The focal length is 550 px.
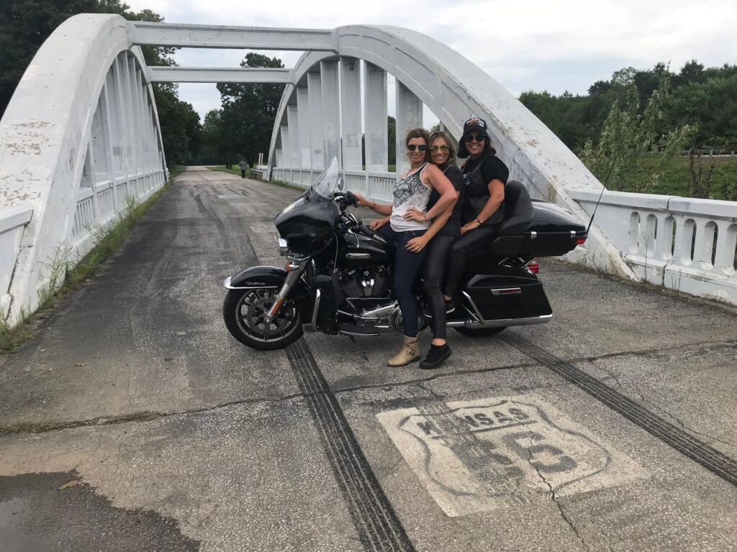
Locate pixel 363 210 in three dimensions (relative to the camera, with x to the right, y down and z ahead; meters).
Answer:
(-0.13, -1.61, 13.74)

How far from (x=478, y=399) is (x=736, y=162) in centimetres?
2256

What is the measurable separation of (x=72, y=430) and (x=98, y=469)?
1.74 ft

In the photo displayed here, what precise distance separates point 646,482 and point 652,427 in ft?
1.97

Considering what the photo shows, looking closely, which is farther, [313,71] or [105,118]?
[313,71]

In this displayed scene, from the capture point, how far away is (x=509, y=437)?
2934 millimetres

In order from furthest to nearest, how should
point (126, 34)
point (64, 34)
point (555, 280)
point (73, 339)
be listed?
point (126, 34)
point (64, 34)
point (555, 280)
point (73, 339)

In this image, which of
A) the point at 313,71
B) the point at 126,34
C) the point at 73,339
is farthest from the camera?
the point at 313,71

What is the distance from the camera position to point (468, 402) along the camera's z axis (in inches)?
133

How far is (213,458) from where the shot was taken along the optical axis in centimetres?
280

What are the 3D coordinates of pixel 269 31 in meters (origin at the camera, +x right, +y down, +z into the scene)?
(-3.10, -7.67, 17.38)

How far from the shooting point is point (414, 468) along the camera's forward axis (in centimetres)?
267

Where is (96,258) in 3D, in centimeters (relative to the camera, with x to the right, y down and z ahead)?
(-374, -24, 761)

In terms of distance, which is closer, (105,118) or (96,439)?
(96,439)

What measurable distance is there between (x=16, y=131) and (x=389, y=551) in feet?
22.4

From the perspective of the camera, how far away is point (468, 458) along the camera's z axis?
274 cm

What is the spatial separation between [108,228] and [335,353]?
22.2 feet

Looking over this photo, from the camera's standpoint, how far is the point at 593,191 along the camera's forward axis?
22.9ft

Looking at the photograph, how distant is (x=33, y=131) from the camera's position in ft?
22.0

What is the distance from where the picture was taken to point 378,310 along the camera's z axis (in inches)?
157

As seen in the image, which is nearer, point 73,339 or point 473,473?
point 473,473

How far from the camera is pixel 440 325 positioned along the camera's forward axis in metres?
3.94

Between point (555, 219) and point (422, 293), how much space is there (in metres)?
1.15
